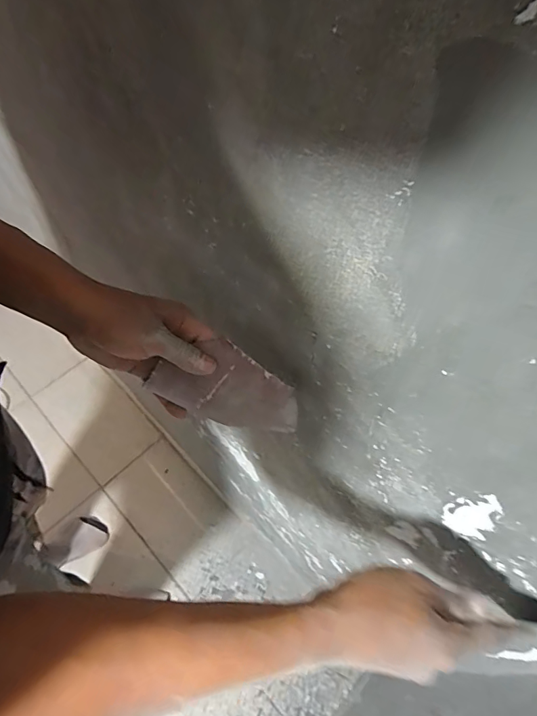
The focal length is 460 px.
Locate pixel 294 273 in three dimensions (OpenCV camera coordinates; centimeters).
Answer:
(1.9, -6.1, 32.5)

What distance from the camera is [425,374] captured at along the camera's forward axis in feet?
0.939

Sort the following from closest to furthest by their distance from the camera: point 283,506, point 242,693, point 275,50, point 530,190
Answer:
point 530,190, point 275,50, point 283,506, point 242,693

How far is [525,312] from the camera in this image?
0.206m

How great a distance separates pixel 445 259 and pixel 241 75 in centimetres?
15.0

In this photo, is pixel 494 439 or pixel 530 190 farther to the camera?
pixel 494 439

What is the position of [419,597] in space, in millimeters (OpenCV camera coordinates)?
(102, 162, 312)

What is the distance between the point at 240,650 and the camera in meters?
0.286

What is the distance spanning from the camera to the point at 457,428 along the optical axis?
0.971ft

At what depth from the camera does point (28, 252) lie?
373mm

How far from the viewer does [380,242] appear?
0.807 feet

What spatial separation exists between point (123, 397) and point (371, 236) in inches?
52.58

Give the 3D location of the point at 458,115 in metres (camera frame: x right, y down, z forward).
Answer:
(0.074, -0.094, 0.175)

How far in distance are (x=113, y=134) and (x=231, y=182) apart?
167 mm

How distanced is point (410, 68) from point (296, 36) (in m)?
0.059

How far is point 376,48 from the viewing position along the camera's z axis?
0.184 meters

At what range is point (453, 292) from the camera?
22.8 centimetres

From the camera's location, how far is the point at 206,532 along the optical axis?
125.8cm

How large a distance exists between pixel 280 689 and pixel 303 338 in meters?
1.052

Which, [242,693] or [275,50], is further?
[242,693]

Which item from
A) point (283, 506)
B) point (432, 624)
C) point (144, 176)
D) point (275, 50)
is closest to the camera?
point (275, 50)

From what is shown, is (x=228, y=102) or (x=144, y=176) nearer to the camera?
(x=228, y=102)

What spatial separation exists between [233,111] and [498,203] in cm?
16.6
